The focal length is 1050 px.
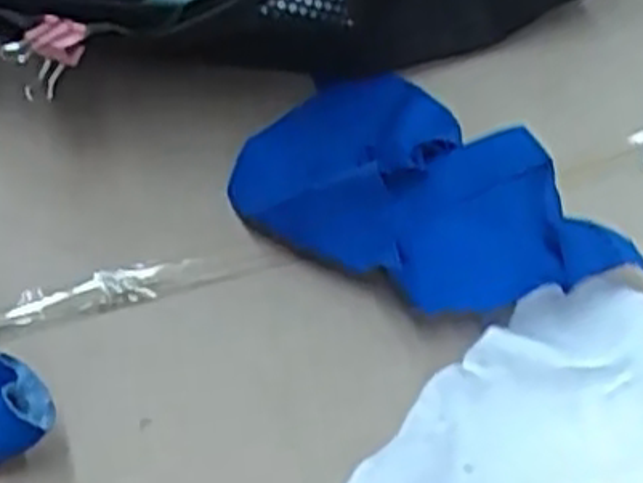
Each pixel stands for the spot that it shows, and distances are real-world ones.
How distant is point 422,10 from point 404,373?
0.155m

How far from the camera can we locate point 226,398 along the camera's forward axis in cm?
29.8

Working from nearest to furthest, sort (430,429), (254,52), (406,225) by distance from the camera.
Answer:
(430,429) < (406,225) < (254,52)

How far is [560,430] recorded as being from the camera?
280 millimetres

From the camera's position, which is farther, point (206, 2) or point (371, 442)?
point (206, 2)

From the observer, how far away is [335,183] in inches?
12.32

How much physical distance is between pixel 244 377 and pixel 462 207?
87 millimetres

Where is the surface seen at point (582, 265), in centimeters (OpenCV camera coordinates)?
(7.3, 0.7, 29.0)

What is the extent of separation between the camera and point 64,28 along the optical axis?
0.331 metres

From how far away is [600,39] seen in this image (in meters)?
0.394

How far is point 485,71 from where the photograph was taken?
1.310 ft

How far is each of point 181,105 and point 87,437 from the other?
143 millimetres

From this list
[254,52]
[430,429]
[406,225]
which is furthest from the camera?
[254,52]

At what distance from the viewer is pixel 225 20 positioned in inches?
12.84

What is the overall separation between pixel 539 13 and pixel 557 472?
201mm

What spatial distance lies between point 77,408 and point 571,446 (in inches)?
5.40

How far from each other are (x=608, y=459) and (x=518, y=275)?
0.193 feet

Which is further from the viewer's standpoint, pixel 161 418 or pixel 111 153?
pixel 111 153

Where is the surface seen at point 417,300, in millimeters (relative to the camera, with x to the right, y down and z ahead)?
(27, 17, 298)

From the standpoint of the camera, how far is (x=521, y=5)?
39.8cm

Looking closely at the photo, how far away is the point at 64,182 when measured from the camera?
14.24 inches

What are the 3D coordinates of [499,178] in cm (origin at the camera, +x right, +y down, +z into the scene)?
(5.6, -2.0, 32.5)

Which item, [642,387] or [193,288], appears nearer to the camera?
[642,387]
